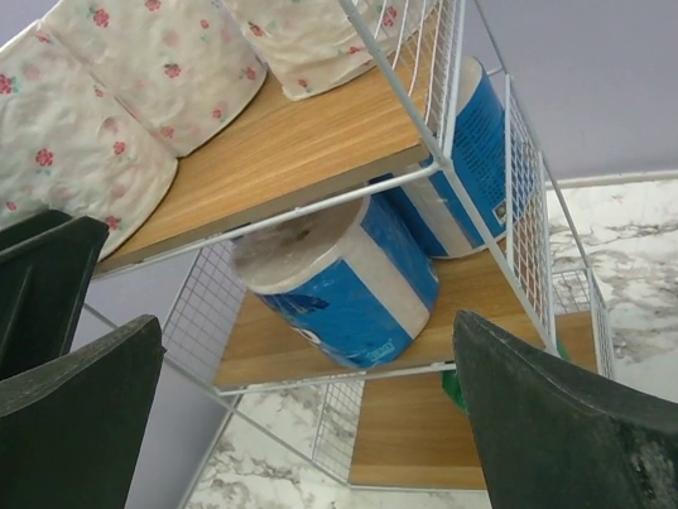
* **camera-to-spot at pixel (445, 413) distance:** 564 millimeters.
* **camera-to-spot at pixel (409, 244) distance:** 330 millimeters.
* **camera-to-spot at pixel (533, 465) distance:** 92 millimeters.
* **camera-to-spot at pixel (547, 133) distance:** 658 millimeters.
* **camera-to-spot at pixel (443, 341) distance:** 330 millimeters.
